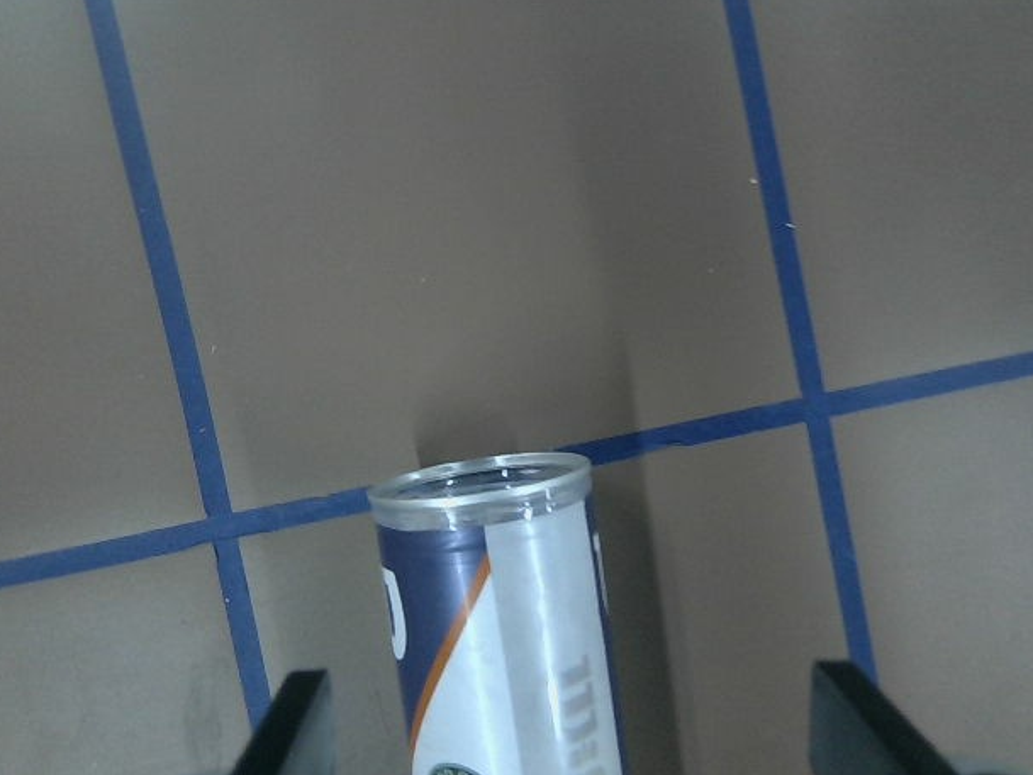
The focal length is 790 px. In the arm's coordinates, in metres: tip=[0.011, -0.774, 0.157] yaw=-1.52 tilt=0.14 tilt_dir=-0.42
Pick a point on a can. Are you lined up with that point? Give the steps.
Can: pixel (494, 582)
Going straight down, the gripper lands at: (532, 595)
Error right in the image ≈ -0.012 m
Error up in the image ≈ 0.005 m
Image right, in the arm's axes = (cos(yaw), sin(yaw)) = (cos(-1.52), sin(-1.52)) = (0.051, -0.999)
Image up, in the arm's axes = (-sin(yaw), cos(yaw)) = (0.999, 0.051)
Move = error right × image right + error up × image up = -0.012 × (0.051, -0.999) + 0.005 × (0.999, 0.051) = (0.004, 0.012) m
Goal = tip + move = (0.011, -0.774) + (0.004, 0.012) = (0.015, -0.762) m
Length of the move = √(0.004² + 0.012²) = 0.013 m
Lined up (within 0.02 m)? 0.013 < 0.02, so yes
